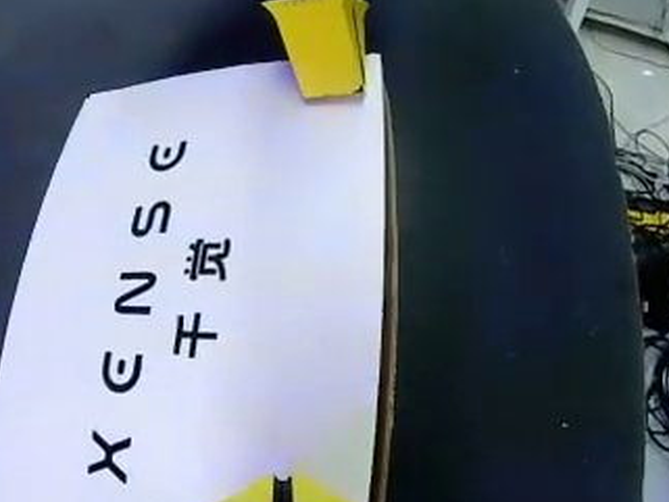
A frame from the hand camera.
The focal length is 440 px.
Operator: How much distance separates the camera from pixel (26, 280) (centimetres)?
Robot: 13.6
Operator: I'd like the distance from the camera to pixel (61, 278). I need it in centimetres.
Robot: 13.3
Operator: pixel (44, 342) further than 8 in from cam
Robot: no
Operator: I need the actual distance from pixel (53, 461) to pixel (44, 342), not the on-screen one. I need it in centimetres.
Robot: 4.1
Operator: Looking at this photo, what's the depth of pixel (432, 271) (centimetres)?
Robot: 17.4
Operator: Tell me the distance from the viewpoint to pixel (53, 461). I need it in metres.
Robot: 0.107
